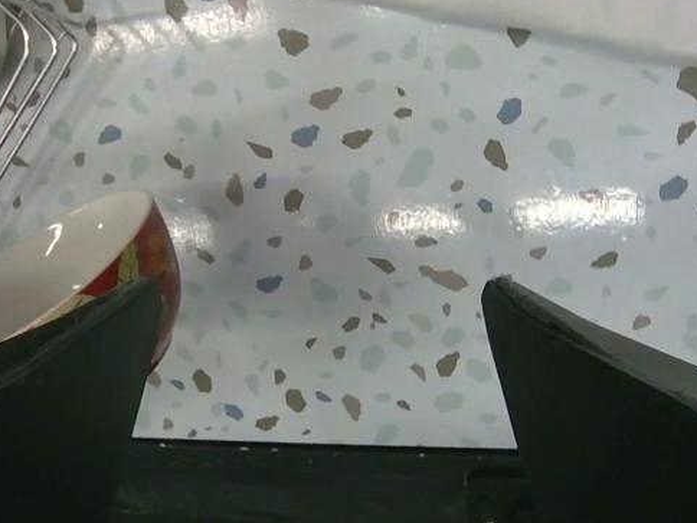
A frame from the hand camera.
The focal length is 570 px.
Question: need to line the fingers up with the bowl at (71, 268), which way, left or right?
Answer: Left.

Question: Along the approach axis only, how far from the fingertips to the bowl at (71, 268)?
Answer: 0.079 metres.

